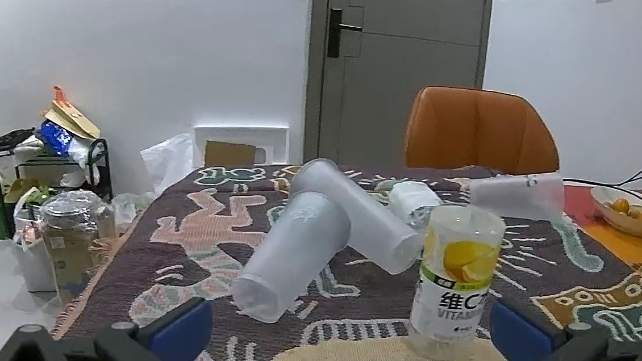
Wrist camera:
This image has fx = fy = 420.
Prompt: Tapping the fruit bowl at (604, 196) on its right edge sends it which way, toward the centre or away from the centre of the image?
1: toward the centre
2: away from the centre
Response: 1

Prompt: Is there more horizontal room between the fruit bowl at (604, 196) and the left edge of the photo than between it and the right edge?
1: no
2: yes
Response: 2

